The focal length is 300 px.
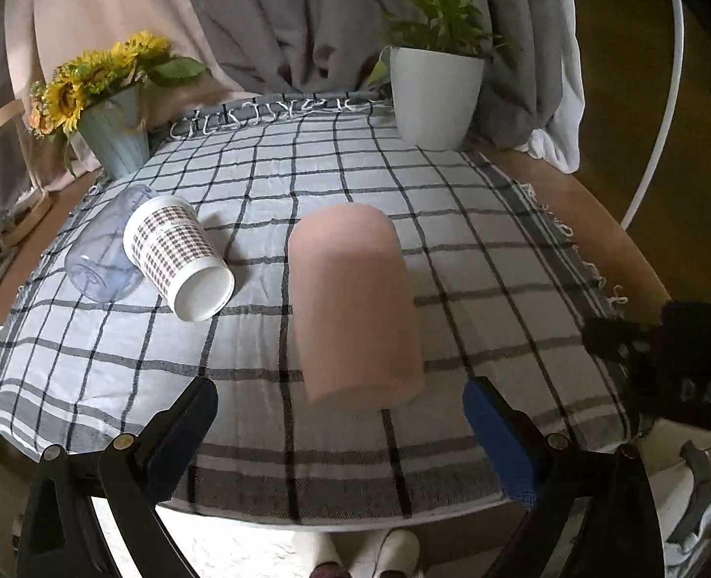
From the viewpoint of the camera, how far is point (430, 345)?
19.4cm

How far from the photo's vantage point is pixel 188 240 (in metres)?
0.185

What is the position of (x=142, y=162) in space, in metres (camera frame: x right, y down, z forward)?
(-0.402, -0.247, 0.427)

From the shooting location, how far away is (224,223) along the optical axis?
28.3cm

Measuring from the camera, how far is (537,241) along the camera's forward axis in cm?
26.7

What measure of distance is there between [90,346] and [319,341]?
221 mm

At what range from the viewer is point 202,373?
177mm

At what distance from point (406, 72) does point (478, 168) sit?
0.167 meters

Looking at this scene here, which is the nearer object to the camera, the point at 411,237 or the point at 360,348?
the point at 360,348

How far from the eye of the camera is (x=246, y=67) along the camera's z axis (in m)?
0.455

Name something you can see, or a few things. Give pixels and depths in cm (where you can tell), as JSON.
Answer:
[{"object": "clear jar", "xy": [100, 256]}, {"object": "tablecloth", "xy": [266, 197], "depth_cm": 31.4}]

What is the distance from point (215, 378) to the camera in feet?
0.573

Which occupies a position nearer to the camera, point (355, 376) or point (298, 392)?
point (355, 376)

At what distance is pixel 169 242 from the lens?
0.589ft

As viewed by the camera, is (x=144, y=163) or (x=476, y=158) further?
(x=144, y=163)

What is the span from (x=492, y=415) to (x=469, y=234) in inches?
8.59

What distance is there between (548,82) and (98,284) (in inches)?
25.91

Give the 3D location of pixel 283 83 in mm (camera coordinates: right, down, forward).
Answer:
(-134, -402, 470)
